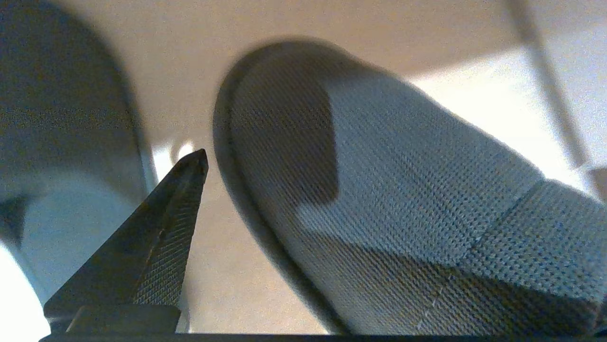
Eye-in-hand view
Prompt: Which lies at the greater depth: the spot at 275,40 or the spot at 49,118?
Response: spot at 275,40

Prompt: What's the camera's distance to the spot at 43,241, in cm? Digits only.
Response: 17.2

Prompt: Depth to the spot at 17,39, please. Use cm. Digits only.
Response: 17.9

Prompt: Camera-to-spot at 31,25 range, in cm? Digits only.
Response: 18.2

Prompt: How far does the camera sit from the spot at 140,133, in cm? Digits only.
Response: 19.0

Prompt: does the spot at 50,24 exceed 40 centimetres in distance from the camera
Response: no

